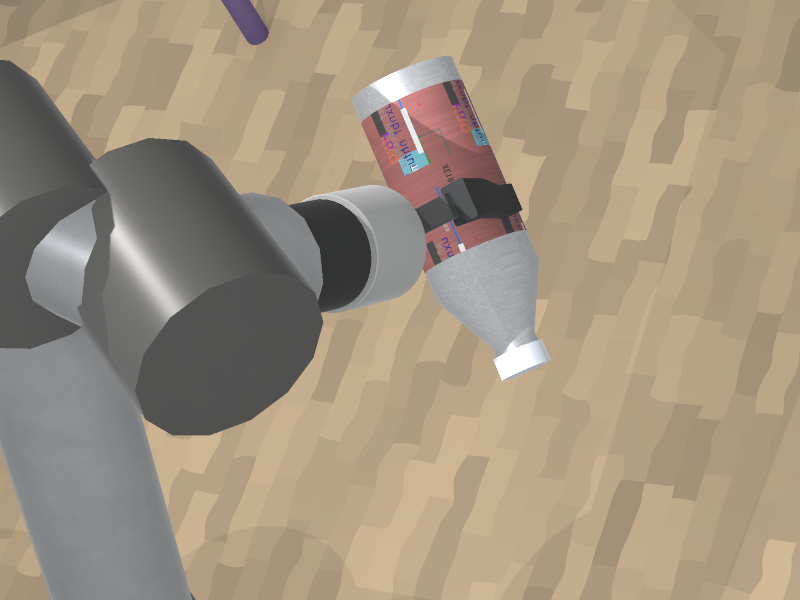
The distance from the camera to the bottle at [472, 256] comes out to 5.8 feet.
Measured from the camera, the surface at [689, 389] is 10.5 feet away.
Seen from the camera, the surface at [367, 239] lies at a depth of 5.5 feet.
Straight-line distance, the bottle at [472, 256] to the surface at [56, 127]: 0.9 feet.
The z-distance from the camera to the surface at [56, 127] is 5.2 feet.
